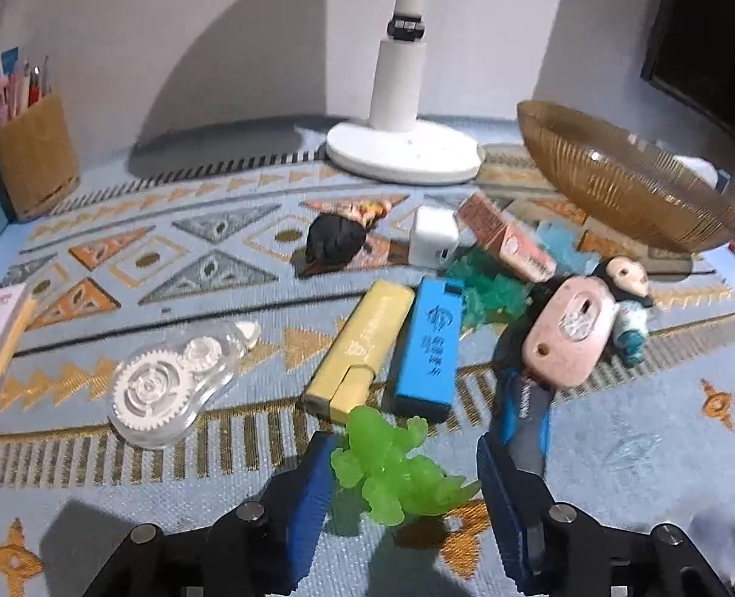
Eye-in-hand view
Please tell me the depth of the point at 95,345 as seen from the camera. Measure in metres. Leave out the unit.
0.166
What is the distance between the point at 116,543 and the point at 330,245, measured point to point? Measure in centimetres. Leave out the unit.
17.5
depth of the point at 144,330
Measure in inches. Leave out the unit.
6.9
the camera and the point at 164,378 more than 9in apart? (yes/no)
No
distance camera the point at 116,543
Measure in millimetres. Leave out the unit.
96
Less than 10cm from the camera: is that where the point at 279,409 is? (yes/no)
No
